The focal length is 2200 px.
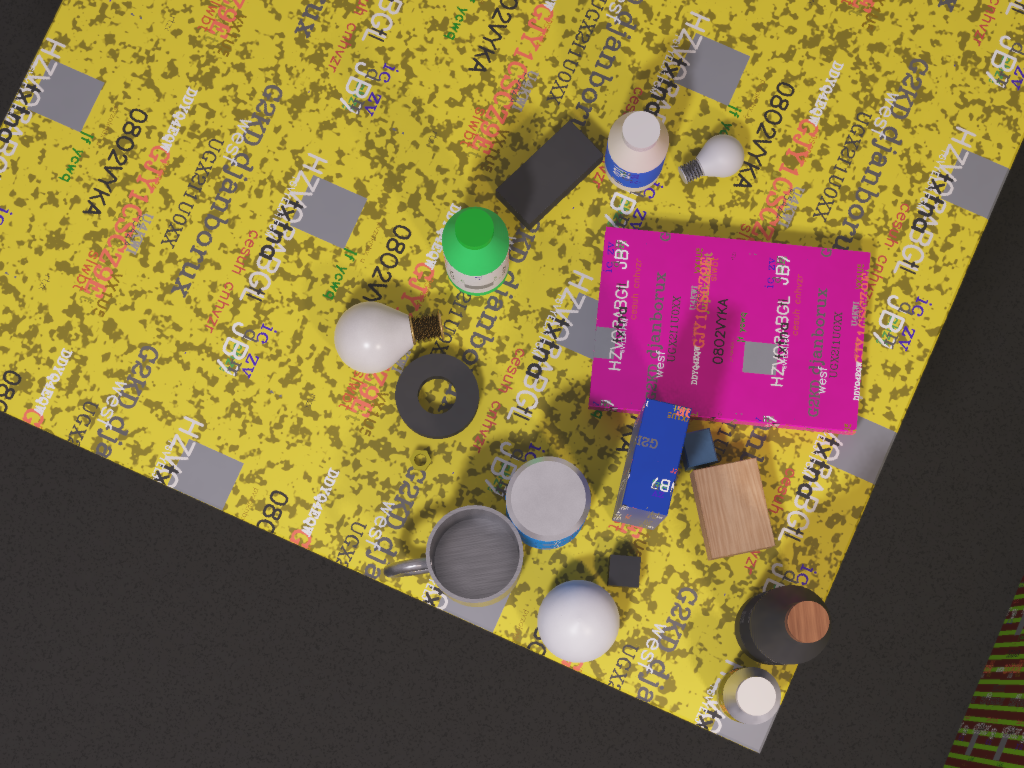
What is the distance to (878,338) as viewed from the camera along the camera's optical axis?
183.8 cm

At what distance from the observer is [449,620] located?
8.878 ft

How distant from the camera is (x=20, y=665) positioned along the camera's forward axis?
269.9 cm

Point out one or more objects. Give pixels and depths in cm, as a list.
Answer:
- block (549, 175): 182.8 cm
- can (548, 502): 169.8 cm

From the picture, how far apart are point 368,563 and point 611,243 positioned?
1.092 ft

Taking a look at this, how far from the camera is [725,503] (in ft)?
5.841

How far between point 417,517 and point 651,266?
11.20 inches

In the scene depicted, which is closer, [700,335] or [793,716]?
[700,335]

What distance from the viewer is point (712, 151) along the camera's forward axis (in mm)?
1825

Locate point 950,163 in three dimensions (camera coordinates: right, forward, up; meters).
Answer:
(0.371, 1.858, 0.186)

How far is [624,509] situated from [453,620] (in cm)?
105.3

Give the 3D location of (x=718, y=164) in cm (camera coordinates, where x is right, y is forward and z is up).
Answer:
(17.2, 182.5, 18.2)

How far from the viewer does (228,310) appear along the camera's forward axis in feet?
6.041

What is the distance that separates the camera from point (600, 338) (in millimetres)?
1816

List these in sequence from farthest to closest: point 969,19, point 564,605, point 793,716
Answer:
point 793,716 → point 969,19 → point 564,605

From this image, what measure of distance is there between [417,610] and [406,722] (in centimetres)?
13.7

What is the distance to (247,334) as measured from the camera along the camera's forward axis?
1839mm

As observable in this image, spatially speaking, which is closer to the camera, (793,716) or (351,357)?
(351,357)
